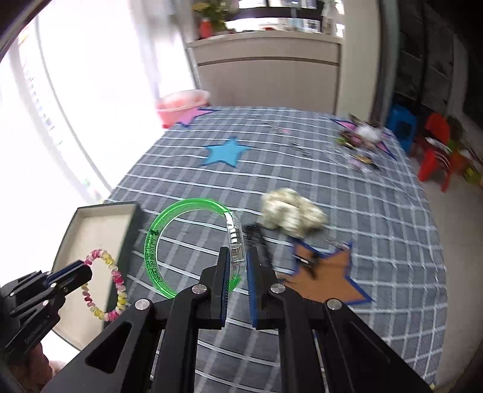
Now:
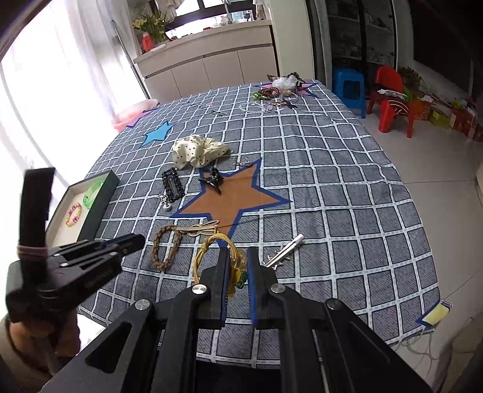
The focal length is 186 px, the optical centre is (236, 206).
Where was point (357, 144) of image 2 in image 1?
[425, 236]
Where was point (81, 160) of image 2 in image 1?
[115, 142]
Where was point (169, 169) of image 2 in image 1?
[253, 223]
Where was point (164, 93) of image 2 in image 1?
[215, 87]
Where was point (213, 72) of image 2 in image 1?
[271, 77]
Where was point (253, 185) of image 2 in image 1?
[346, 276]
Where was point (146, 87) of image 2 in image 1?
[197, 75]
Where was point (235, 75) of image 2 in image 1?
[293, 86]
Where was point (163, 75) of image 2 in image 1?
[217, 67]
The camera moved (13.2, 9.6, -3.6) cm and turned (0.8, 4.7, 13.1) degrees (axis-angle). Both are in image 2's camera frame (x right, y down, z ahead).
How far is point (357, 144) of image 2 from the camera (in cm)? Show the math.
Same point in image 1: (425, 236)
Lens distortion: too large to triangulate
Depth ≈ 28.2 cm
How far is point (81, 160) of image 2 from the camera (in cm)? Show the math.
Same point in image 1: (115, 142)
Lens distortion: too large to triangulate
Depth ≈ 76.0 cm
